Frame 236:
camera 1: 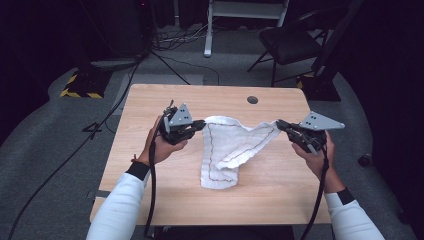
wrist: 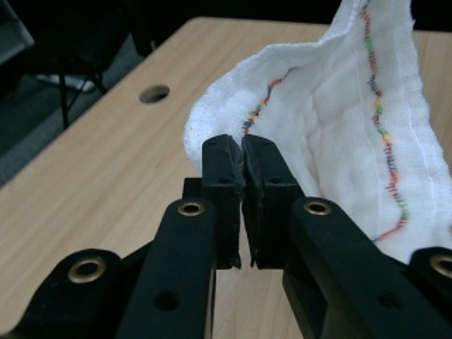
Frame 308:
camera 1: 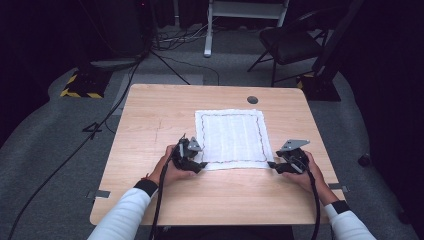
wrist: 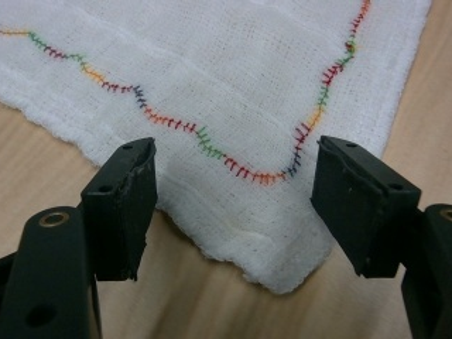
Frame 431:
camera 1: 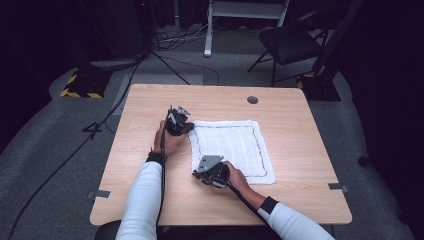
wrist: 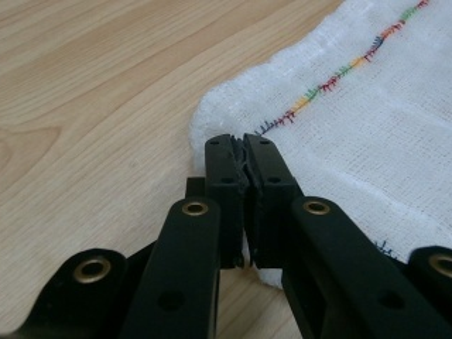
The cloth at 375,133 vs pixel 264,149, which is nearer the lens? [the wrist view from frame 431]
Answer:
Pixel 264,149
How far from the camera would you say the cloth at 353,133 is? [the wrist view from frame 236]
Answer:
About 15.1 cm
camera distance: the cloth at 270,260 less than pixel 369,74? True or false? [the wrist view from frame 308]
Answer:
True
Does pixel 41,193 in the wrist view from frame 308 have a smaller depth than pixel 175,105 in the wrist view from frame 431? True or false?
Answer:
True
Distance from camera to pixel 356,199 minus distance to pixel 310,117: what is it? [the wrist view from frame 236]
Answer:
About -2.9 cm
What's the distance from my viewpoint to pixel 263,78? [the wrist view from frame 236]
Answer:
About 16.6 cm
